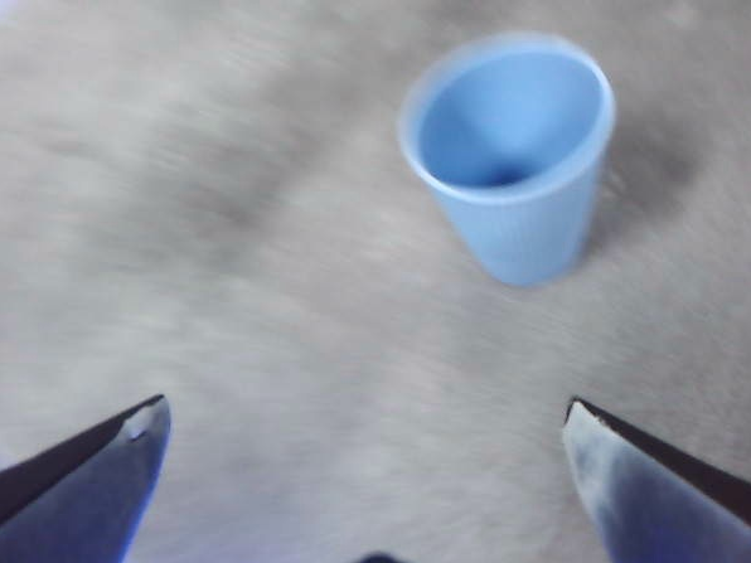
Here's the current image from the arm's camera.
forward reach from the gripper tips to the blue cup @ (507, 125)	0.157 meters
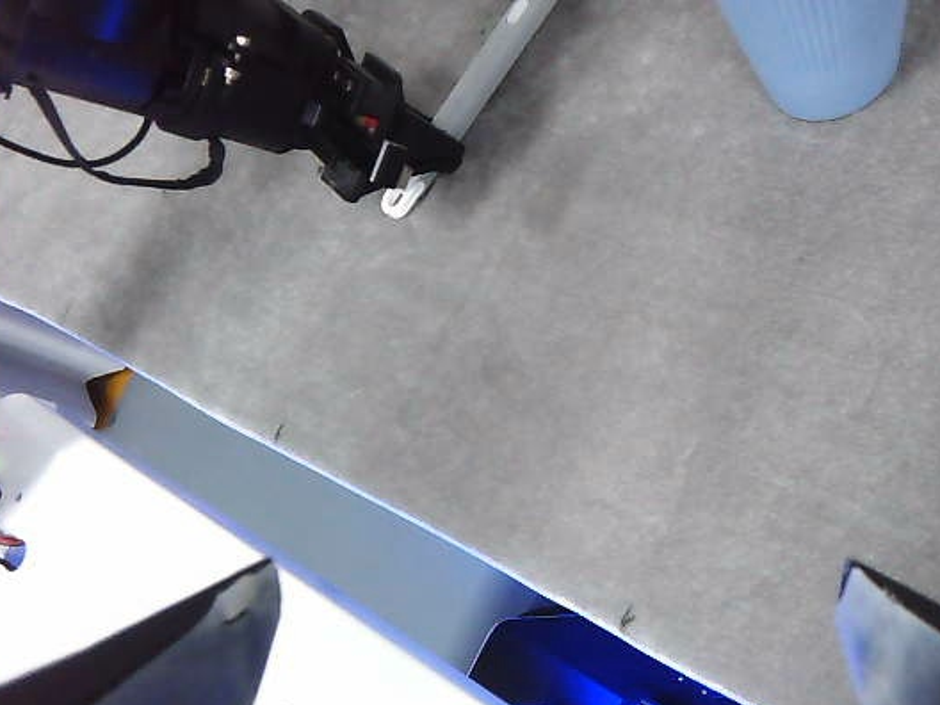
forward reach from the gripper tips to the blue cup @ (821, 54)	0.205 meters
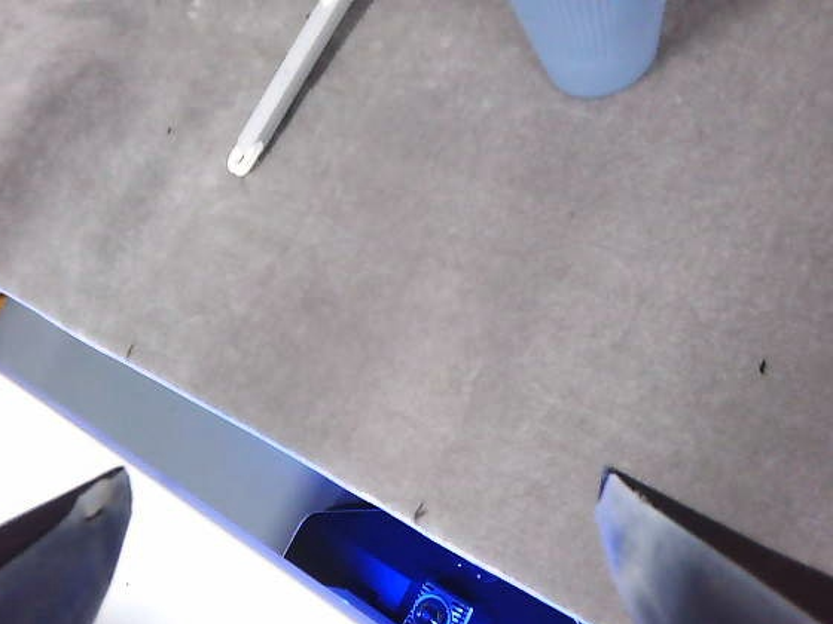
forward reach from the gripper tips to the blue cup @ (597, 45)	0.207 meters
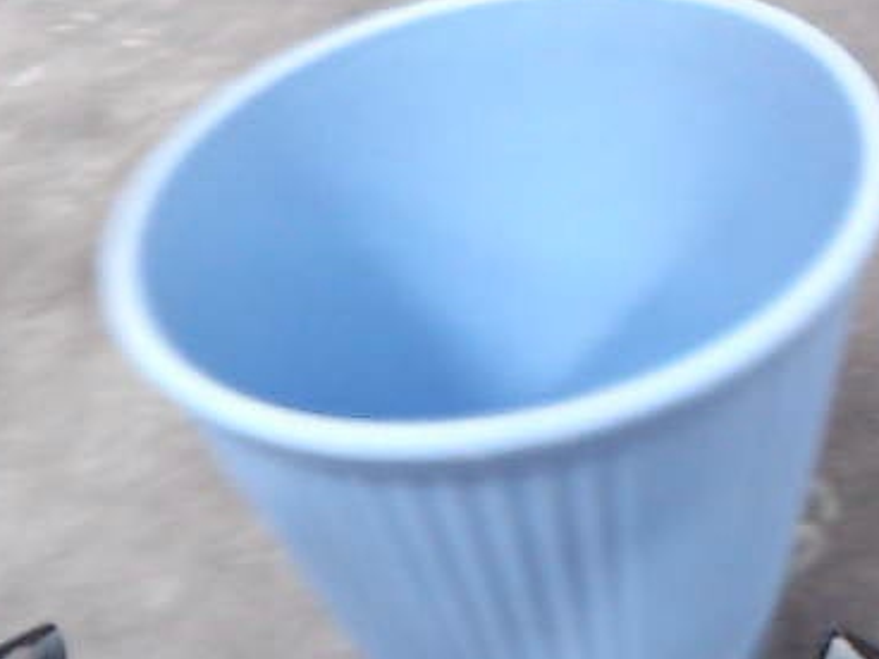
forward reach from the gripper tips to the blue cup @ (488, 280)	0.032 meters
